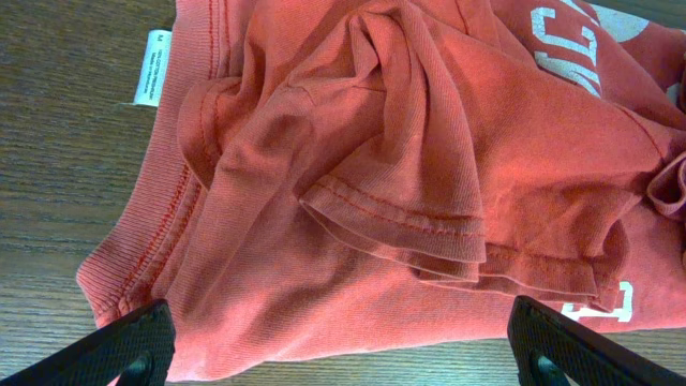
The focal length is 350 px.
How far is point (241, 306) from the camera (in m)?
0.125
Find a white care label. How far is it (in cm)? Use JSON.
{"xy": [148, 68], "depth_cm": 14.8}
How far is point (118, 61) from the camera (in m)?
0.149
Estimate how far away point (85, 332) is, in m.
0.134
